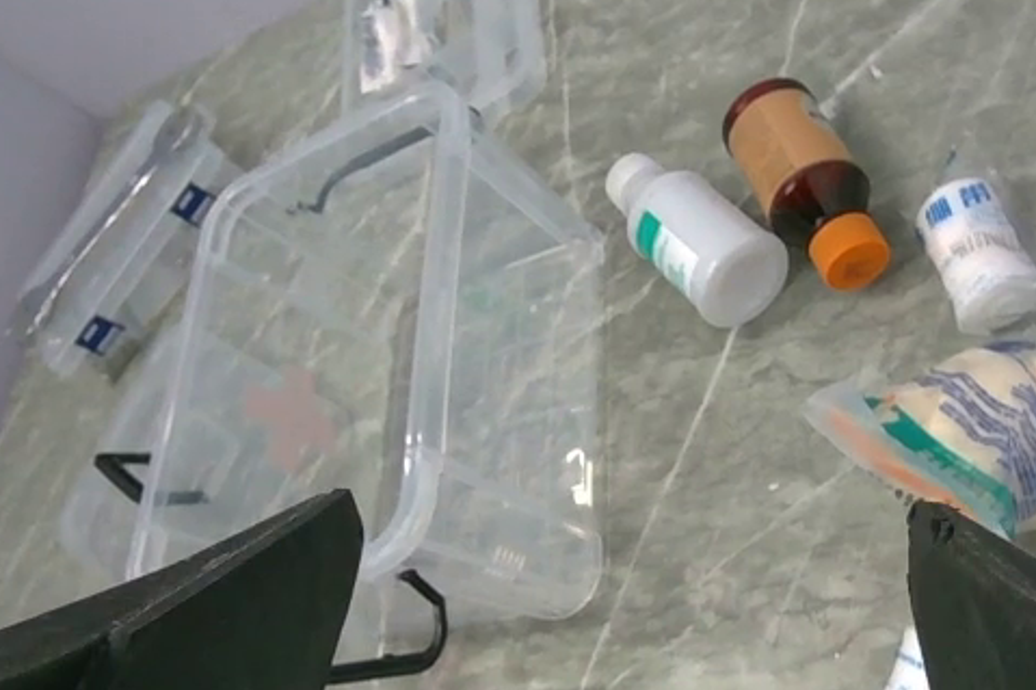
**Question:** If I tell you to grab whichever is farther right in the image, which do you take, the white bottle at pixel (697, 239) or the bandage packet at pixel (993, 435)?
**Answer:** the bandage packet

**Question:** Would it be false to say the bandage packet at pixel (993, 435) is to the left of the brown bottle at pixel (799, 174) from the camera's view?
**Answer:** yes

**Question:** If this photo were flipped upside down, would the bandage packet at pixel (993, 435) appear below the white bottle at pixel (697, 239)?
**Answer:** no

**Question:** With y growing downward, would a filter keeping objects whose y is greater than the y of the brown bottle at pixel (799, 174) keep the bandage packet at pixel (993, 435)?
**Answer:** yes

